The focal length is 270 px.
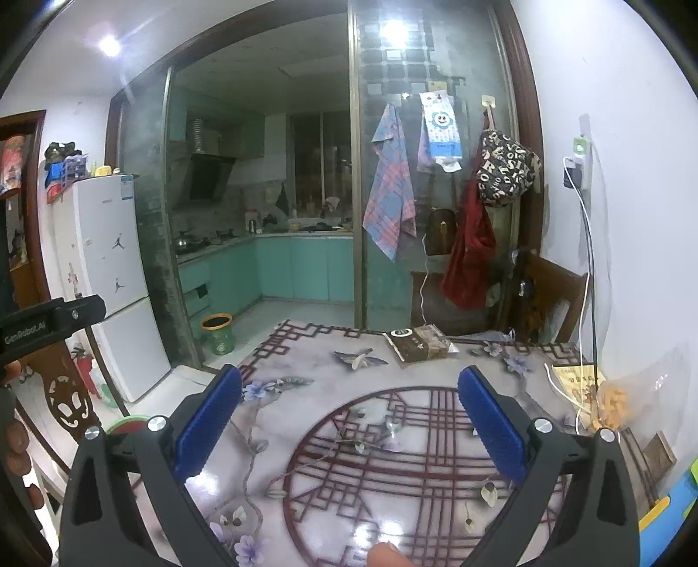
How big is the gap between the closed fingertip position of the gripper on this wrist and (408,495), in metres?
0.291

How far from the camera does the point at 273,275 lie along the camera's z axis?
2916mm

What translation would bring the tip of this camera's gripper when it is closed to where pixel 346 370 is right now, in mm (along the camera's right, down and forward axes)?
(-8, 132, 445)

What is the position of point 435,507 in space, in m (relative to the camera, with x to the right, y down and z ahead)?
(0.112, 0.281, 0.256)

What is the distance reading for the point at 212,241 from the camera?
2.268 m

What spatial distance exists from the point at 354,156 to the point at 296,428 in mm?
1000

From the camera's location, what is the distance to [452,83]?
2.651ft

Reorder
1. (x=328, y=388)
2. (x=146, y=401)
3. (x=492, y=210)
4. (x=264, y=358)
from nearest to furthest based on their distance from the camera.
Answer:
(x=328, y=388)
(x=264, y=358)
(x=492, y=210)
(x=146, y=401)

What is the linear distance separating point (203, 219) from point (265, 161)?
3.692ft

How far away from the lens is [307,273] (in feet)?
9.216

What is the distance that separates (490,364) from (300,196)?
3068 mm

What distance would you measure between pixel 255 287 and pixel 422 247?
2.292 m

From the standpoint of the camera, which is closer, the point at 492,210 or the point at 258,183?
the point at 492,210

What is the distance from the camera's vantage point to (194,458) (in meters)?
0.065

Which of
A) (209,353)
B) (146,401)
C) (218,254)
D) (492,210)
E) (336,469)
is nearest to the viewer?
(336,469)

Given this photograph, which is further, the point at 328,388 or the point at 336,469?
the point at 328,388

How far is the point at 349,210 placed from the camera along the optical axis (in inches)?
117.94

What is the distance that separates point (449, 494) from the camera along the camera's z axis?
272 mm

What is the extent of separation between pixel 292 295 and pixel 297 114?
7.506 ft

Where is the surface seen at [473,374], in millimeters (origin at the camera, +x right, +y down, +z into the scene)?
(53, 34, 102)

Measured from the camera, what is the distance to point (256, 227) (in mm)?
2964

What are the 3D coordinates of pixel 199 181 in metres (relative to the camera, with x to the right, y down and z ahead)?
(-1.505, -1.126, 2.204)

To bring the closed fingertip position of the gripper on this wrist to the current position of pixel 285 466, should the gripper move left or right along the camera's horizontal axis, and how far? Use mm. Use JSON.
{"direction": "left", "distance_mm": 98}

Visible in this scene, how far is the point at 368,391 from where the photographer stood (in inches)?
19.85

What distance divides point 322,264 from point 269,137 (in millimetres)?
1845

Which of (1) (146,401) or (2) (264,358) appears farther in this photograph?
(1) (146,401)

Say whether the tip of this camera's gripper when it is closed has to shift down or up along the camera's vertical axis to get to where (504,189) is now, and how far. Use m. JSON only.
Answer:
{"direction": "up", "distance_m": 0.383}
